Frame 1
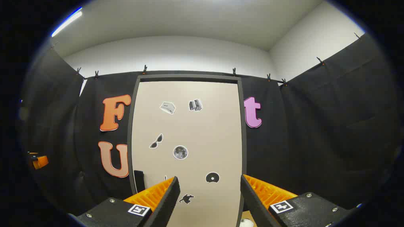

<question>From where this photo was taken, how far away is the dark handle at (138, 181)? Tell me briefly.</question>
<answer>Looks like 11.9in.</answer>
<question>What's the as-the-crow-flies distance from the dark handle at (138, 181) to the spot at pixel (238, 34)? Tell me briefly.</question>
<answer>About 91.4in apart.</answer>
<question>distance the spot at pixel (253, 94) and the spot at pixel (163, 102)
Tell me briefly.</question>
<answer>Approximately 36.5in.</answer>
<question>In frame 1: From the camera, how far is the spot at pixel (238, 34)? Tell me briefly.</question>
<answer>Maybe 65.2in.</answer>
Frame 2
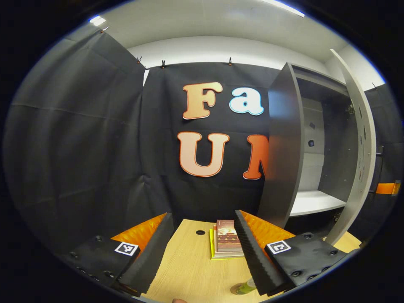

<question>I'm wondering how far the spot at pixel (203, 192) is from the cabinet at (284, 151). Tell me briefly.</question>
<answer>It comes to 23.1in.</answer>
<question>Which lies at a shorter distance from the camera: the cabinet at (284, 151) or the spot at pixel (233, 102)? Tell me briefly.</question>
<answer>The cabinet at (284, 151), I think.</answer>
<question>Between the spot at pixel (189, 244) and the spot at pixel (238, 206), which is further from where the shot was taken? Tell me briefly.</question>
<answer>The more distant is the spot at pixel (238, 206).</answer>
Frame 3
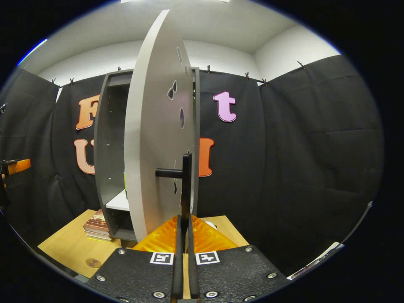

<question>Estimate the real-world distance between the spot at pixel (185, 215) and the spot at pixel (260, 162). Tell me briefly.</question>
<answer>40.3in</answer>
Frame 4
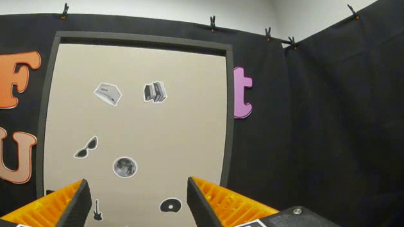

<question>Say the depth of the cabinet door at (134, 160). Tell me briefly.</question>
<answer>I'd estimate 14.4in.</answer>
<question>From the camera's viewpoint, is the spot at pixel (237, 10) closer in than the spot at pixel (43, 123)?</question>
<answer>Nope.</answer>
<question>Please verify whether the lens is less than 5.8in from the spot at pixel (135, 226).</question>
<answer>Nope.</answer>
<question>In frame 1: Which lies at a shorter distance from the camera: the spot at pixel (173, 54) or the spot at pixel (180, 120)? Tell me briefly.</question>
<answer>The spot at pixel (180, 120) is nearer the lens.</answer>
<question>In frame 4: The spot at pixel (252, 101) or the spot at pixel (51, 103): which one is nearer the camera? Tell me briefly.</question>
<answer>The spot at pixel (51, 103) sits closer.</answer>
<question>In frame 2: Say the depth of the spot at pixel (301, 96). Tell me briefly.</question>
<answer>The spot at pixel (301, 96) sits about 22.1in away.</answer>
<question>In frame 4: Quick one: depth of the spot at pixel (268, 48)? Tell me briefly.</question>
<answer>It's 52.4in away.</answer>
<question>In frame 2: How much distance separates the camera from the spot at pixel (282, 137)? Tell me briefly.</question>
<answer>Somewhere near 18.5in.</answer>
